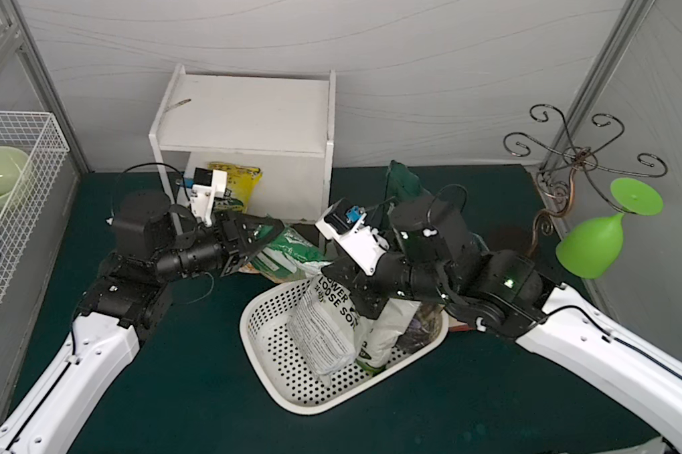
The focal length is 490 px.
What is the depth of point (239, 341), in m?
0.854
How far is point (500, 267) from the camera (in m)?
0.502
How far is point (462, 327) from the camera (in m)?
0.496
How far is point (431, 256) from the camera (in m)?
0.508
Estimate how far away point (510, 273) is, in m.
0.493
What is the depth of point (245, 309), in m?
0.889
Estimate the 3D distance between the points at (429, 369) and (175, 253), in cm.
49.2
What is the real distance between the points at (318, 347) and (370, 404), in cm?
12.7
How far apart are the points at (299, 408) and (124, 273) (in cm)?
37.2
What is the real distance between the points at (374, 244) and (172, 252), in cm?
25.1
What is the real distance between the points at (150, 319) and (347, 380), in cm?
46.2
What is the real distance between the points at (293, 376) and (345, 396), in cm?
13.5
